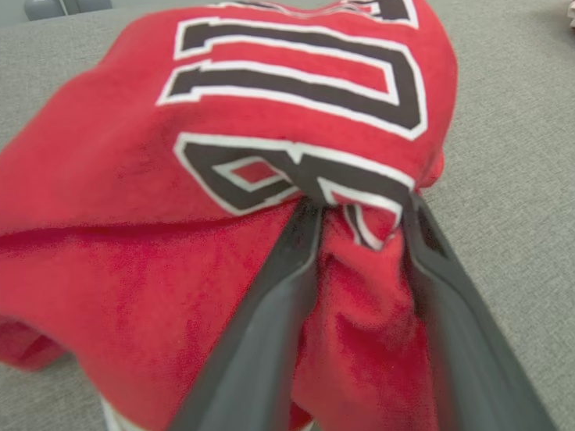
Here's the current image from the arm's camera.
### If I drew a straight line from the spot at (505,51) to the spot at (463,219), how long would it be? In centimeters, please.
19.9cm

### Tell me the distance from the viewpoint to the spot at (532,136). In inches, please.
9.3in

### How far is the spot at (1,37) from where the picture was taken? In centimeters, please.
28.1cm

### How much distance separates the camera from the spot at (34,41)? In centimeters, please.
27.6cm

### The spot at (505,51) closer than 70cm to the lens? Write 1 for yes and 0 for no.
1

